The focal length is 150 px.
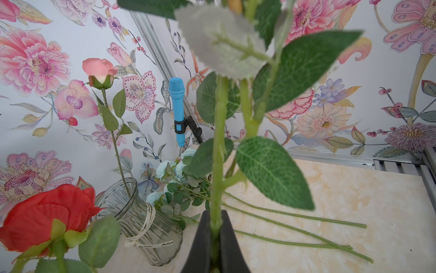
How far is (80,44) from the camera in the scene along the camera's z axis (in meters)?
0.411

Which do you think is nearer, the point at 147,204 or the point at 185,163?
the point at 147,204

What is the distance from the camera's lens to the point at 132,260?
420 millimetres

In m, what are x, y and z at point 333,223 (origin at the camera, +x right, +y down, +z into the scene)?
(0.251, 0.182, 0.327)

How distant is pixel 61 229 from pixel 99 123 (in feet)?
1.162

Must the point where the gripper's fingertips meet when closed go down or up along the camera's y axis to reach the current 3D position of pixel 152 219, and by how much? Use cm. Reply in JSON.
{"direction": "down", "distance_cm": 13.0}

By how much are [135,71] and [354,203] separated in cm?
70.8

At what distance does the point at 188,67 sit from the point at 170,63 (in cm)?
8.2

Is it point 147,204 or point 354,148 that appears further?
point 354,148

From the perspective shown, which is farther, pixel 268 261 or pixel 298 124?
pixel 298 124

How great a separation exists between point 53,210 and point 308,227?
1.428 ft

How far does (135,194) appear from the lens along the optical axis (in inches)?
12.15

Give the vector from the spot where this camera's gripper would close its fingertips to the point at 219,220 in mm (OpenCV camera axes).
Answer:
(2, -9, -18)

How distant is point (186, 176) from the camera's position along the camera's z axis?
0.514m

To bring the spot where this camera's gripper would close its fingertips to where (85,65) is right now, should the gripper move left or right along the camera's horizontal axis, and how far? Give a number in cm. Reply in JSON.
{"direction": "left", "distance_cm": 26.9}

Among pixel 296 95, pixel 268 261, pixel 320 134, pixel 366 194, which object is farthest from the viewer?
pixel 320 134

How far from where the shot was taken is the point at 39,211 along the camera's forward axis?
16.2 cm

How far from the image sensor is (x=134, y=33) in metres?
0.525

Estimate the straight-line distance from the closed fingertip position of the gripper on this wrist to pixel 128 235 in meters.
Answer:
0.314

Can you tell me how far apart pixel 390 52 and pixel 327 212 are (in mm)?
338

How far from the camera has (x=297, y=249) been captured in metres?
0.317

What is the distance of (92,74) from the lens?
0.320 m

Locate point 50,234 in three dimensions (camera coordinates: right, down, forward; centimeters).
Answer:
(-17.0, 9.8, 15.7)

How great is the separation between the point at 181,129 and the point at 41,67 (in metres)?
0.358

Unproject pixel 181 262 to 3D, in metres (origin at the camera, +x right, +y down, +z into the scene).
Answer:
(-0.084, 0.296, 0.374)

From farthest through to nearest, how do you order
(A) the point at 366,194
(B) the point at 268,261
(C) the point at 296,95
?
(A) the point at 366,194 > (B) the point at 268,261 > (C) the point at 296,95

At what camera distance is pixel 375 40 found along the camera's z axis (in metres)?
0.309
